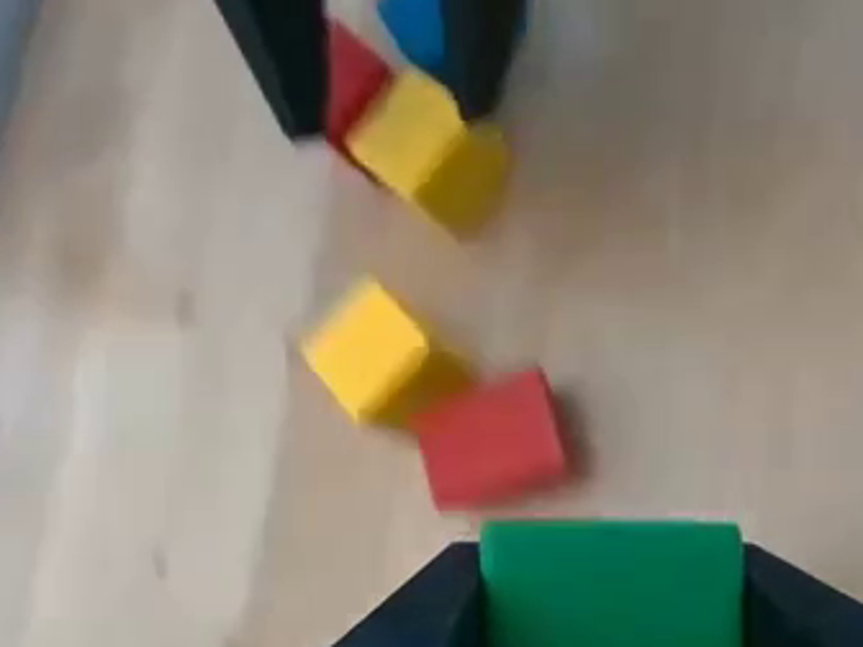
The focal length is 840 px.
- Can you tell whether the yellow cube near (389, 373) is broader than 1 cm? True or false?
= true
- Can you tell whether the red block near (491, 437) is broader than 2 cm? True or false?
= true
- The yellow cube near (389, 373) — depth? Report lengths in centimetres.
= 22
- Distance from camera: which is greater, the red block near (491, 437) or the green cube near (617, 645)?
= red block
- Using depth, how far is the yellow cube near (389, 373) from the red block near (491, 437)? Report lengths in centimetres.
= 3
